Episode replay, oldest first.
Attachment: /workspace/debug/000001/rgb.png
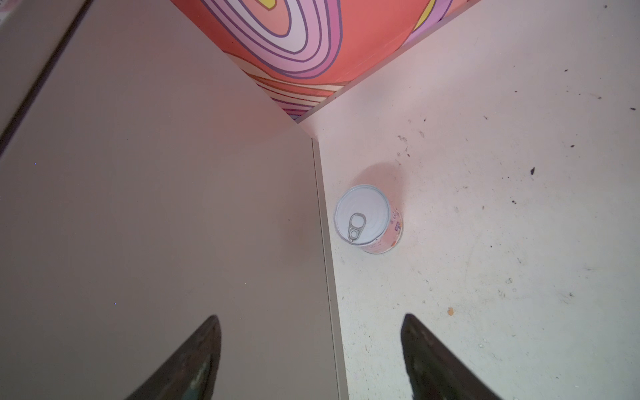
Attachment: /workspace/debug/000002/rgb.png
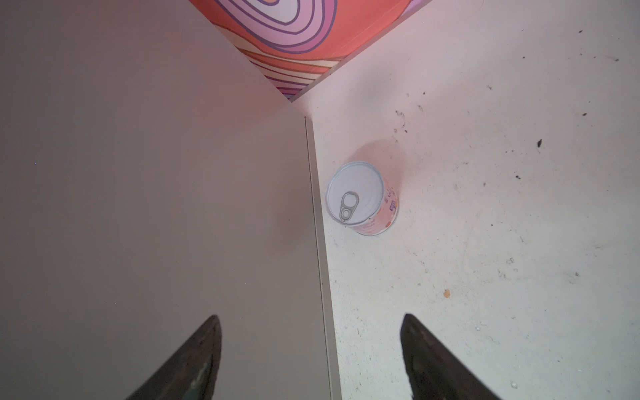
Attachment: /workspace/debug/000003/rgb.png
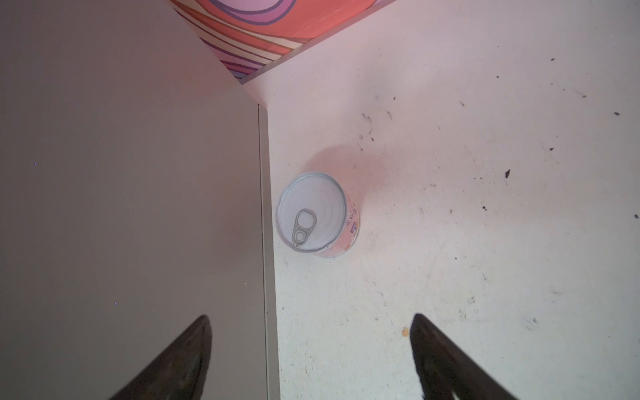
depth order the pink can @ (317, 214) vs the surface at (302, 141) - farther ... the surface at (302, 141)
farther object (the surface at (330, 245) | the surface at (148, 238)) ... the surface at (330, 245)
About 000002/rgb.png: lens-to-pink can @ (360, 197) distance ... 25.8 centimetres
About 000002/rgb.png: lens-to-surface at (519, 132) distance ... 23.5 centimetres
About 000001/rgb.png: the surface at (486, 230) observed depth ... 25.1 centimetres
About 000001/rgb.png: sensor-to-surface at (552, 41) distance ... 27.0 centimetres
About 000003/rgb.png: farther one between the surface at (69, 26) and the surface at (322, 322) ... the surface at (322, 322)
